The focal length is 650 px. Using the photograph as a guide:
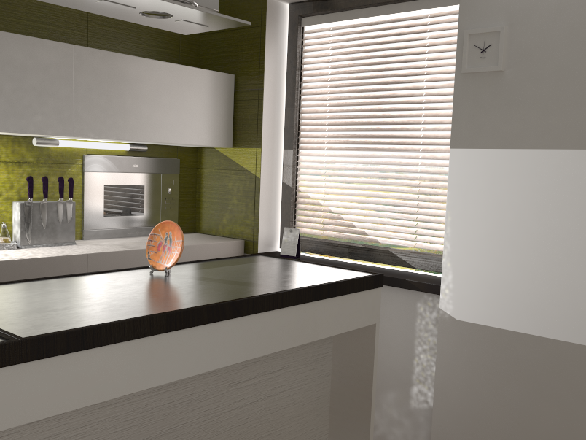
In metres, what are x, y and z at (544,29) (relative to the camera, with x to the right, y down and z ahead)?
(1.00, -0.76, 2.60)

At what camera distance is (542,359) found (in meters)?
2.64

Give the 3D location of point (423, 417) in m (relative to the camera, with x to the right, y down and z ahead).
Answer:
(0.64, 0.96, 3.14)

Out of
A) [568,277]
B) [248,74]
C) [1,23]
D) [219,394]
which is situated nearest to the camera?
[219,394]

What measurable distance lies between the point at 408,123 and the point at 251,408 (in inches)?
68.1

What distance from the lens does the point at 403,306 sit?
10.5 ft

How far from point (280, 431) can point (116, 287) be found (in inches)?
34.8

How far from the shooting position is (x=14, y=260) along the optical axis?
2787 millimetres

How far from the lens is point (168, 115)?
3512mm

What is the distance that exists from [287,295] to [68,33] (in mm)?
2124

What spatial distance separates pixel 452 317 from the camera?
9.52ft

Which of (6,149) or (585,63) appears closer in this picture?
(585,63)

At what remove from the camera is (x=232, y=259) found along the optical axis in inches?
109

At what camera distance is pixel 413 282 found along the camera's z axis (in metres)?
3.09

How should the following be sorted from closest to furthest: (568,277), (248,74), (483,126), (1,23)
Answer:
(568,277)
(483,126)
(1,23)
(248,74)

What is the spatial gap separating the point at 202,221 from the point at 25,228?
122cm

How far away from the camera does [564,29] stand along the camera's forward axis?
2550 mm

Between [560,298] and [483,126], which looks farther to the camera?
[483,126]

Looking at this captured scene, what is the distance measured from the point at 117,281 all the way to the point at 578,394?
6.01 feet

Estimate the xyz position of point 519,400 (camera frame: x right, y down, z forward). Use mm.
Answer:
(954, 763, 2715)

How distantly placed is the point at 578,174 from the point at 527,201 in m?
0.23

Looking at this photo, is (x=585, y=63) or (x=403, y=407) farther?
(x=403, y=407)

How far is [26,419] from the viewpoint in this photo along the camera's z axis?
144 cm
